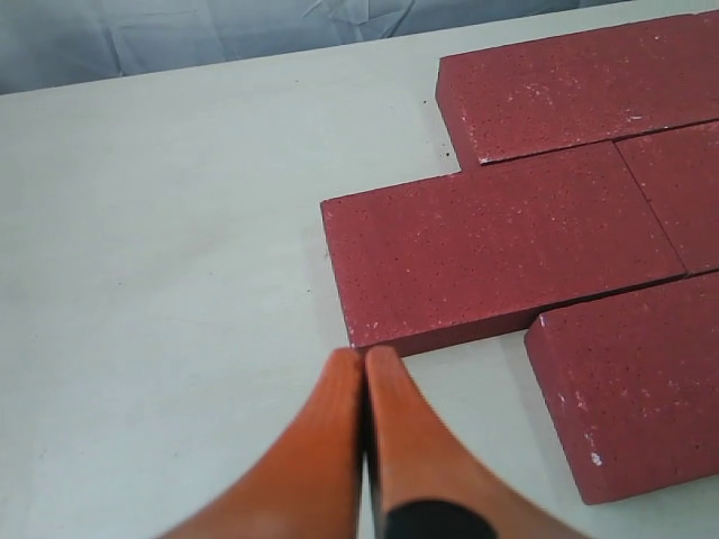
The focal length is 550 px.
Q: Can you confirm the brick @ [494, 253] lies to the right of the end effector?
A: yep
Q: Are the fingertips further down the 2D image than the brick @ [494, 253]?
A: Yep.
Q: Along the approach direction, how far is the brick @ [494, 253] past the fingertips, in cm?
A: It's 26.7 centimeters.
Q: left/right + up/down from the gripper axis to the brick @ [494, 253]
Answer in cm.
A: You'd move 9.6 centimeters right and 7.3 centimeters down.
